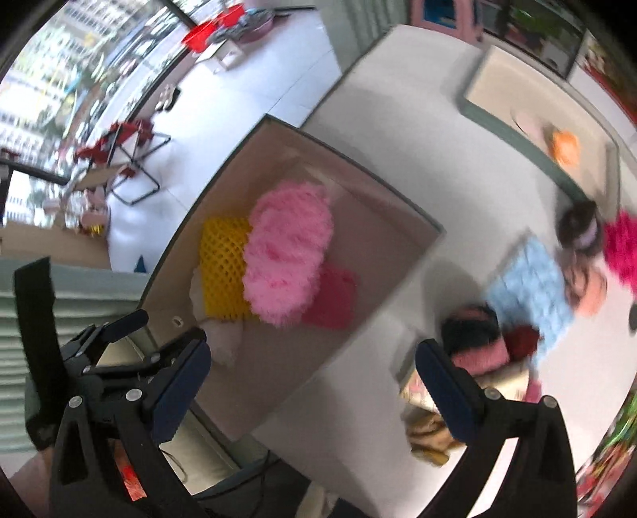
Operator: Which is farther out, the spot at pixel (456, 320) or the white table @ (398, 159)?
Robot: white table @ (398, 159)
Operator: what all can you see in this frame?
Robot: A gripper's black jaws, a white table, bins holding soft items, a pile of colorful fabric pieces, and a window with a folding chair near it.
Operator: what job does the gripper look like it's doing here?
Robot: It looks like it's sorting soft fabric items from the table into bins.
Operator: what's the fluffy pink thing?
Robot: a fuzzy, fabric-like item
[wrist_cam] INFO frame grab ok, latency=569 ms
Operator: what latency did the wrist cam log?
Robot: The wrist cam logged a latency of 569 ms.
